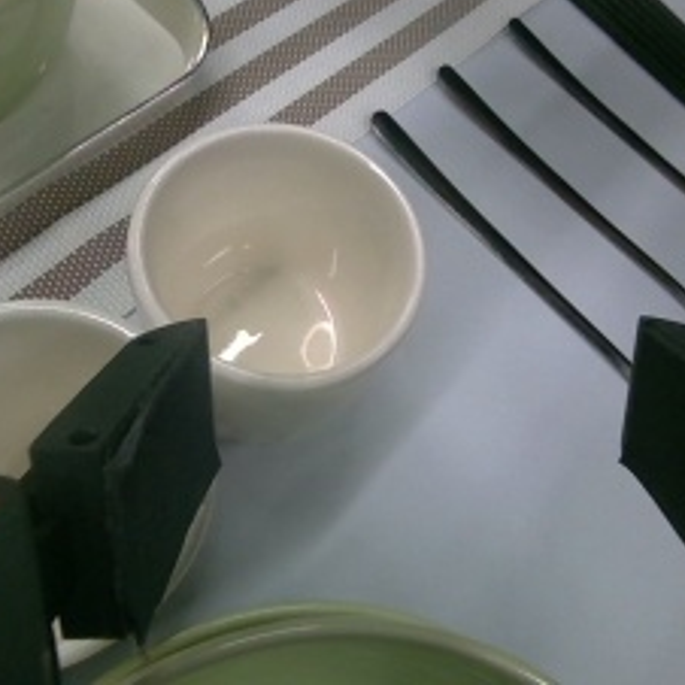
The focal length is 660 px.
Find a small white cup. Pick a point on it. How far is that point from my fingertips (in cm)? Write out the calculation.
Where the fingertips would meet: at (415, 364), depth ≈ 11.4 cm
Small white cup: at (277, 262), depth ≈ 19.7 cm
Forward = object depth − fingertip depth = 19.7 − 11.4 = 8.3 cm
Right of the fingertips ≈ -3.4 cm
Down from the fingertips ≈ -2.5 cm
Total distance = √(forward² + right² + down²) = √(8.3² + (-3.4)² + (-2.5)²) = 9.3 cm
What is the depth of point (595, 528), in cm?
20.1
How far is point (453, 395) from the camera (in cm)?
20.7
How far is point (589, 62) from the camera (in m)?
0.275
